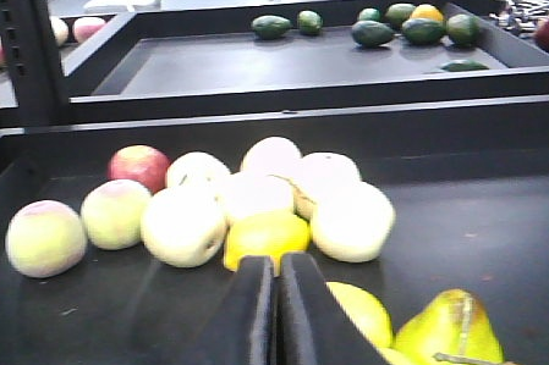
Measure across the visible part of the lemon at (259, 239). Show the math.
Actual size ≈ 8.1 cm
Endpoints: (226, 237), (308, 244)
Size in pixels = √((308 - 226)² + (244 - 237)²) = 82 px
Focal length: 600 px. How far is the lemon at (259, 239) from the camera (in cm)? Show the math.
Distance = focal length · actual size / size in pixels = 600 · 8.1 / 82 = 59.3 cm
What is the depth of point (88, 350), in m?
0.52
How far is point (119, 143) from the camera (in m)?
0.84
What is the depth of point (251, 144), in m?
0.83
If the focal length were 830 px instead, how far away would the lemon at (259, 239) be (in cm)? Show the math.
Distance = focal length · actual size / size in pixels = 830 · 8.1 / 82 = 82.0 cm
